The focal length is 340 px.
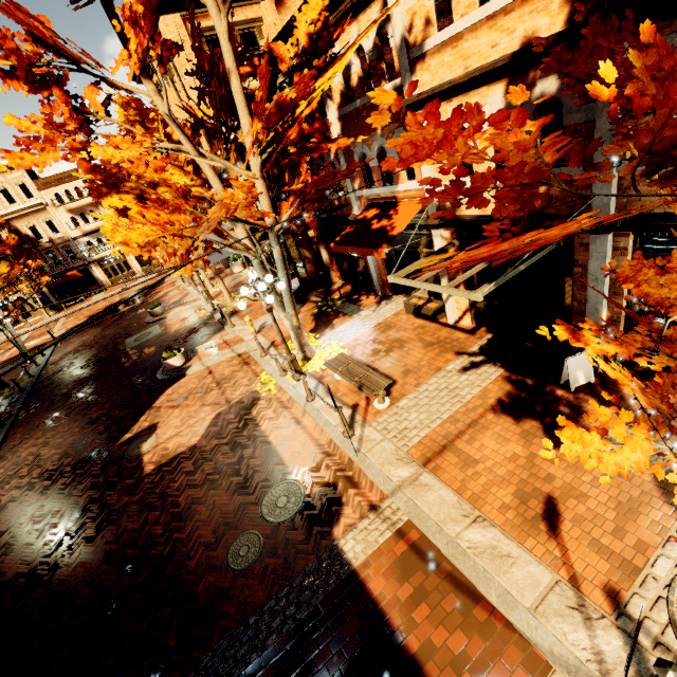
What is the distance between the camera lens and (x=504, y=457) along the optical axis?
6.39 m

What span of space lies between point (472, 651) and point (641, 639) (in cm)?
192

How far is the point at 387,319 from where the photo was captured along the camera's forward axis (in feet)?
40.5

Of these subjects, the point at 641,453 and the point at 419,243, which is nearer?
the point at 641,453

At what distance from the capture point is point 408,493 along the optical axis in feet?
20.8

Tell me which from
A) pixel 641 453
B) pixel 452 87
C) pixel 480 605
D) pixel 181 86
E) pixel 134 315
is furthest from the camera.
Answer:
pixel 134 315

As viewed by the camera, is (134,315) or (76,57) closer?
(76,57)

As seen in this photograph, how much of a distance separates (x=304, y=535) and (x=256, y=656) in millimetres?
1796

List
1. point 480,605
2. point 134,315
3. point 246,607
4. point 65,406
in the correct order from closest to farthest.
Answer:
point 480,605 → point 246,607 → point 65,406 → point 134,315

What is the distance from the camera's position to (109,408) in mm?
13523

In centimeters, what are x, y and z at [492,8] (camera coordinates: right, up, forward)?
(261, 559, 574)

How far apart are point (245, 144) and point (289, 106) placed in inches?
106

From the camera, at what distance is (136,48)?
609 centimetres

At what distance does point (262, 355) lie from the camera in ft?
42.1

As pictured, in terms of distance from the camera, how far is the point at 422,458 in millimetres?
6930

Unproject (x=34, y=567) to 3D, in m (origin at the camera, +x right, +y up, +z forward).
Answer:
(-7.03, -5.29, 7.82)

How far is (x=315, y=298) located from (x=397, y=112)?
8734mm

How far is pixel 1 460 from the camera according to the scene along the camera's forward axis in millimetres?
12648

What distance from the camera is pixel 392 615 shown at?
195 inches

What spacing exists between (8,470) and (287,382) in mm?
10501

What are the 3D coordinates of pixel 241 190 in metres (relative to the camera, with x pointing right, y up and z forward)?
(-2.11, 3.22, 7.38)

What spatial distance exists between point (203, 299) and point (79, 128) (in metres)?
14.3
